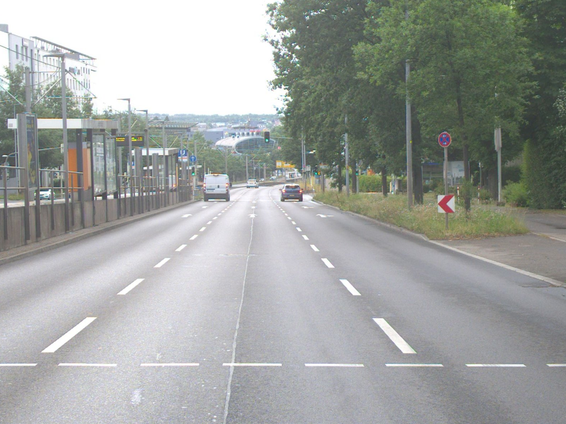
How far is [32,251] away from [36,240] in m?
2.77

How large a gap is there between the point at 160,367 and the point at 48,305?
553cm

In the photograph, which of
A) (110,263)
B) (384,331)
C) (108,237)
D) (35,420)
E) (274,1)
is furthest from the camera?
(274,1)

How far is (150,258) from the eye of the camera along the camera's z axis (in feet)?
83.5

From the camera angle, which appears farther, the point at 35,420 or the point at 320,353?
the point at 320,353

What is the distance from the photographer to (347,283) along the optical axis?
19529 millimetres

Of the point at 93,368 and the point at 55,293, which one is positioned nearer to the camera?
the point at 93,368

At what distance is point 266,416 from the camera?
8.31m

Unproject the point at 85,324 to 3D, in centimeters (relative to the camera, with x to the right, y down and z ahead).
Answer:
(-222, 125, 1372)

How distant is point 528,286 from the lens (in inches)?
755

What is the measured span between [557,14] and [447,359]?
40211 millimetres

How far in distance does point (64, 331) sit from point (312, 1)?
107ft

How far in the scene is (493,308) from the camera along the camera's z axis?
1570 centimetres

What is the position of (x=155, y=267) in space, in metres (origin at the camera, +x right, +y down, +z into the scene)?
(-2.41, 1.04, 23.17)

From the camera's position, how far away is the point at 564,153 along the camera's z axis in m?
49.3

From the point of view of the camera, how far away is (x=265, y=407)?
8.61 metres

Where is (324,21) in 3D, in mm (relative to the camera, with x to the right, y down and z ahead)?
(1480, -6802, 44038)

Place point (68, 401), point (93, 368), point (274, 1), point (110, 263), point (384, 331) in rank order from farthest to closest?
point (274, 1)
point (110, 263)
point (384, 331)
point (93, 368)
point (68, 401)

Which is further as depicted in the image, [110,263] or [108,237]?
[108,237]

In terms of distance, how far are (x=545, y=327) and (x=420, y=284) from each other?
5.93 meters

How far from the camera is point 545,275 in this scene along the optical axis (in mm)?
20905

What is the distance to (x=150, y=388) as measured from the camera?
9373 mm

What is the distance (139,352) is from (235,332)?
166 cm
